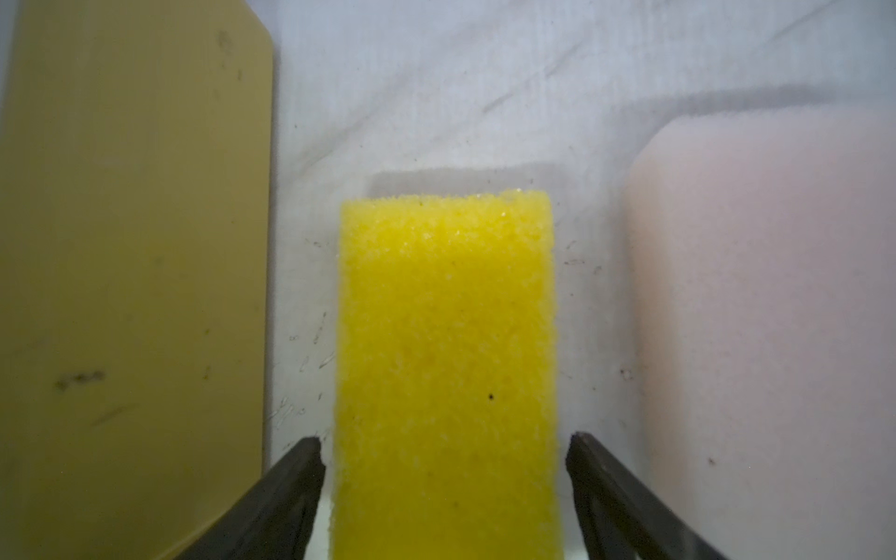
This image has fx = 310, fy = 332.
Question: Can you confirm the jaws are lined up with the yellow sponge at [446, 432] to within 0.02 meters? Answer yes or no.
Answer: Yes.

